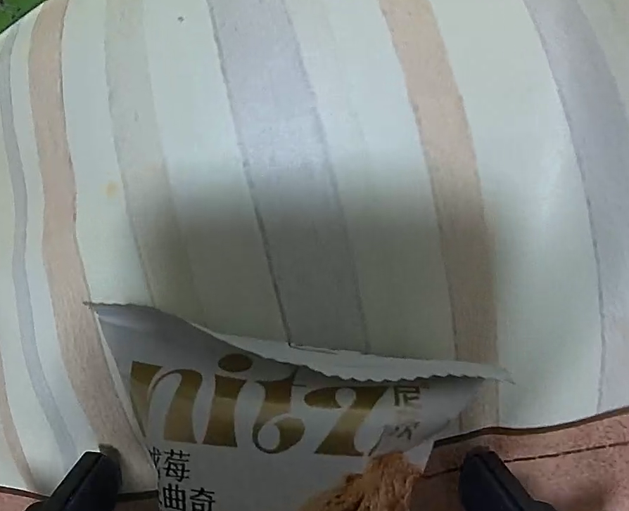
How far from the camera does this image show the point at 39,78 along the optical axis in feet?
0.286

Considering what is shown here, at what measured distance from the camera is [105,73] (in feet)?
0.274

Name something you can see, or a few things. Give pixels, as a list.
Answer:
- cookie packet (290,476)

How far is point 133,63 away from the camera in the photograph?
82 millimetres

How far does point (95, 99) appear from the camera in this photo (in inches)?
3.32

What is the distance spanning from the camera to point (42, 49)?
0.285 ft

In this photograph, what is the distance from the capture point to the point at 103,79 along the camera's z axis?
0.274 feet
